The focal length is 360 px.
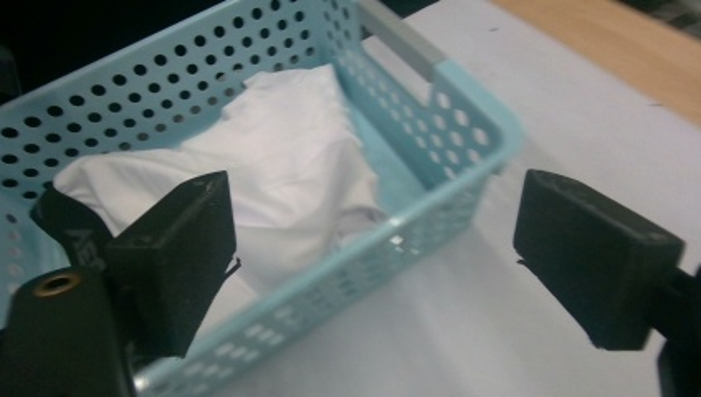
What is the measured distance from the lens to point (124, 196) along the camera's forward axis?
0.238 m

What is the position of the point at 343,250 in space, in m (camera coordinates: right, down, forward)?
(-0.003, 0.021, 0.141)

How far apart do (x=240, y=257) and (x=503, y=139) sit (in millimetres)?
161

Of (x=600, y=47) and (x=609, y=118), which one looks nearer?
(x=609, y=118)

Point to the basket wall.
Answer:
(414,224)

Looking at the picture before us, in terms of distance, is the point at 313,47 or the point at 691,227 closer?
the point at 691,227

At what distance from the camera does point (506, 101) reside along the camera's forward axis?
10.69 inches

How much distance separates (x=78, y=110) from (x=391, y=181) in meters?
0.218

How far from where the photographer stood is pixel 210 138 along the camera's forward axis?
0.903ft

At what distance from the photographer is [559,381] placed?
0.585 feet

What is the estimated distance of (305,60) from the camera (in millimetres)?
305

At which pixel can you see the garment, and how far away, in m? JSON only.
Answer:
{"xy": [273, 166], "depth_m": 0.259}

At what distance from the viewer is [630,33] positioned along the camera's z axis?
0.314 metres

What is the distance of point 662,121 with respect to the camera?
0.243 metres

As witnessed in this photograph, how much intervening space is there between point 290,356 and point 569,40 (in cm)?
34.9

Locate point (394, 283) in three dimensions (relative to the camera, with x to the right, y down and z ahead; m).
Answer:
(0.026, 0.051, 0.215)

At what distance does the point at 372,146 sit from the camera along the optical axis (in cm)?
26.8

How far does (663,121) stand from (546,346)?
0.180m
